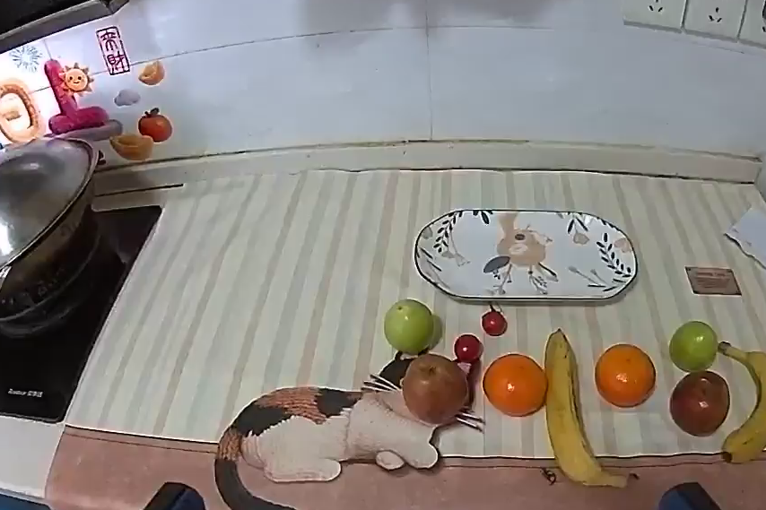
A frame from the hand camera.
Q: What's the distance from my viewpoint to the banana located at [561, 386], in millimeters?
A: About 544mm.
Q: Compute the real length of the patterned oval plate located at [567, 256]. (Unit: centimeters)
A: Approximately 28.2cm.
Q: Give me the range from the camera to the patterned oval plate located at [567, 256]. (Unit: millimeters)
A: Maybe 696mm.
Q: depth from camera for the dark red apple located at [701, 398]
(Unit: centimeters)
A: Roughly 50.4cm from the viewpoint.
